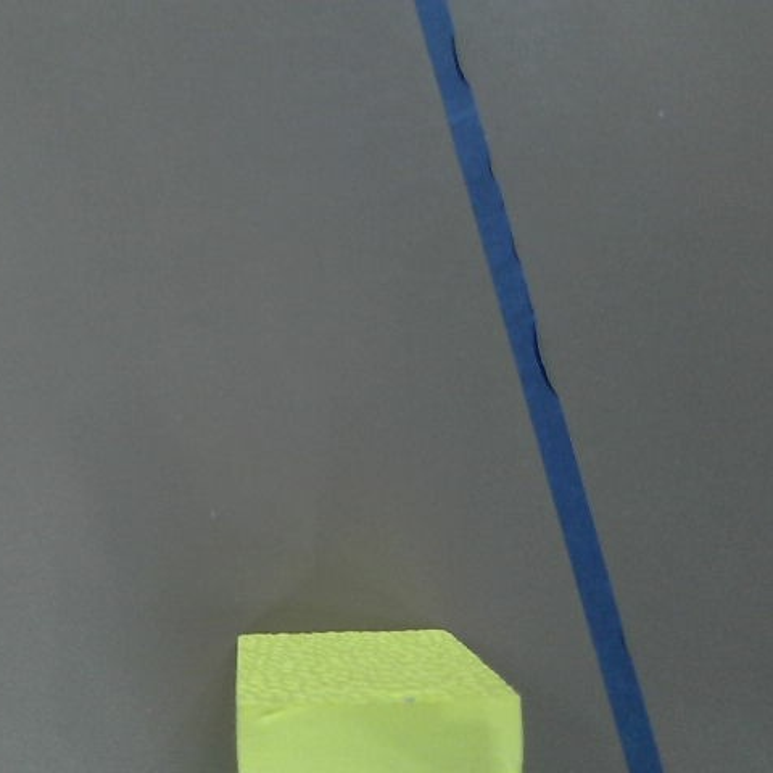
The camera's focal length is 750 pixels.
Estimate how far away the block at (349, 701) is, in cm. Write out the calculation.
Real size ≈ 5.7 cm
Opposite edges: (237, 701), (519, 701)
Size in the image = 519 - 237 = 282 px
Distance = focal length × real size / size in the image = 750 × 5.7 / 282 = 15.2 cm
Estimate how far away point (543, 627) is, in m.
0.215
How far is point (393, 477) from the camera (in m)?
0.216
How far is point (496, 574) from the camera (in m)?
0.215
